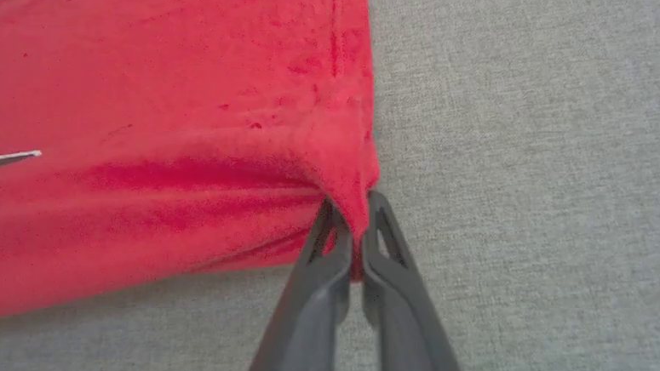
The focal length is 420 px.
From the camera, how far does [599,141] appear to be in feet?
0.496

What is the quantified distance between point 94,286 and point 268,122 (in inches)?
3.52

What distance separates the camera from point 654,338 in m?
0.126

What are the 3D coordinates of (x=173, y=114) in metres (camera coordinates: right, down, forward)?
(-0.071, -0.032, 0.192)

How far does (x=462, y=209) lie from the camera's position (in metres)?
0.152

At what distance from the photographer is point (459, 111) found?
0.167 meters

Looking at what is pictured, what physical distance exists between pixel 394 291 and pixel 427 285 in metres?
0.074

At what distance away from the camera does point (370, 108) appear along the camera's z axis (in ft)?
0.564

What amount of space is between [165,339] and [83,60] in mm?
161

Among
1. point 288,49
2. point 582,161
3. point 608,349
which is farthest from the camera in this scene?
point 288,49

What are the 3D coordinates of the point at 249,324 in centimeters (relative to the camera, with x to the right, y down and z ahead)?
(-2.8, 5.0, 15.4)

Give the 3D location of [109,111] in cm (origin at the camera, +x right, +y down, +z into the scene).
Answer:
(-10.6, -3.6, 20.4)

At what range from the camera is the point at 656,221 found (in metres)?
0.137

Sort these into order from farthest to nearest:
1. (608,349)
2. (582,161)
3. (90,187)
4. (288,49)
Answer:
(288,49) > (90,187) > (582,161) > (608,349)

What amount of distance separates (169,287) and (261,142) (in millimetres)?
70

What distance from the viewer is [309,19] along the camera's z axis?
0.200m

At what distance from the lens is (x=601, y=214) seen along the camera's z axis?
14.2 centimetres

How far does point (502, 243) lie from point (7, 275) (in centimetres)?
18.7

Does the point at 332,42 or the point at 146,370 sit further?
the point at 332,42

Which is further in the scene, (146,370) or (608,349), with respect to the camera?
(146,370)

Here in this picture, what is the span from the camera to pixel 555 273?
0.452ft

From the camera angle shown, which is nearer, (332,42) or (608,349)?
(608,349)

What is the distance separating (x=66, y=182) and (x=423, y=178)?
143 millimetres
